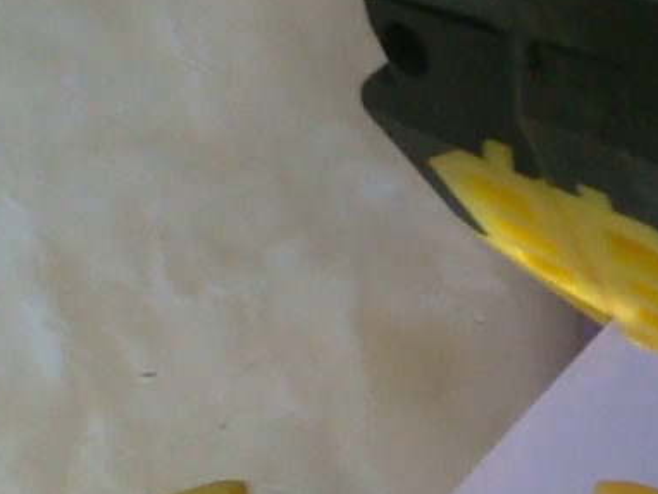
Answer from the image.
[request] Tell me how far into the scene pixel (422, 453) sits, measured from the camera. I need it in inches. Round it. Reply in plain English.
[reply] From the lens, pixel (422, 453) is about 5 in away.
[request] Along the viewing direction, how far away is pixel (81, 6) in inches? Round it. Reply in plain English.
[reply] The distance between the camera and pixel (81, 6) comes out to 6 in.
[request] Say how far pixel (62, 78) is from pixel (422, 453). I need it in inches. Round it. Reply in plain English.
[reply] The estimated distance from pixel (422, 453) to pixel (62, 78) is 4 in.
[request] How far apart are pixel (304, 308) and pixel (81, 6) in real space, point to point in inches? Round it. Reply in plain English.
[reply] The distance of pixel (304, 308) from pixel (81, 6) is about 3 in.
